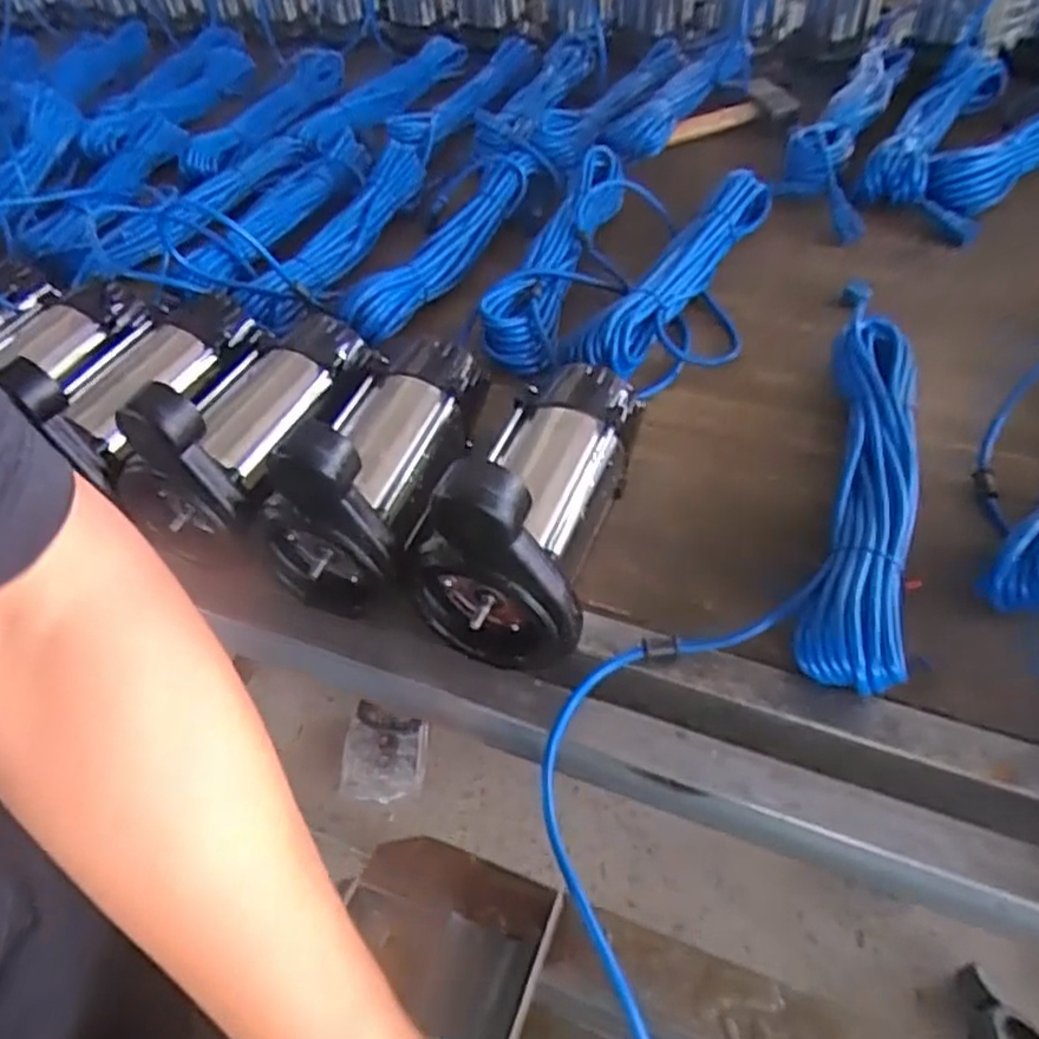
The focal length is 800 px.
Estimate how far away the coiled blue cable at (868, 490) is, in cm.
61.0
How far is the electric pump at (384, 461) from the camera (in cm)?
60.7
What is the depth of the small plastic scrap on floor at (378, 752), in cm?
138.4
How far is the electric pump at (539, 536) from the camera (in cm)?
56.6
